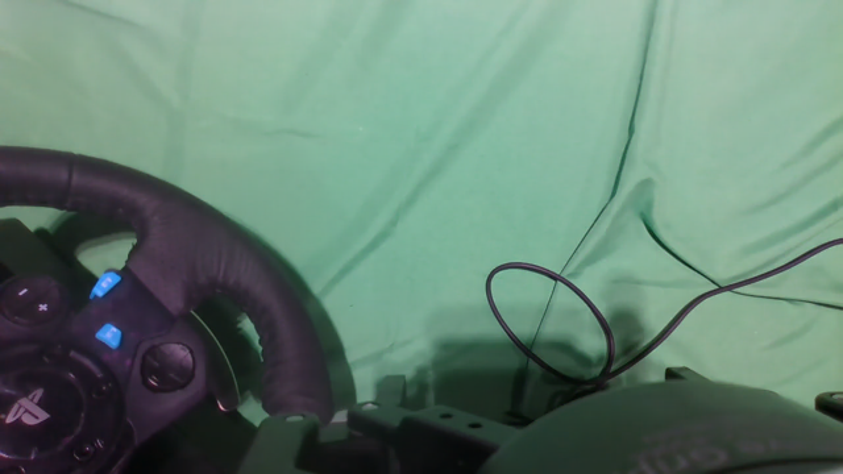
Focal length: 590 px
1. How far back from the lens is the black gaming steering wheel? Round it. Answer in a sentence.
Along the camera's viewing axis, the black gaming steering wheel is 0.28 meters out.
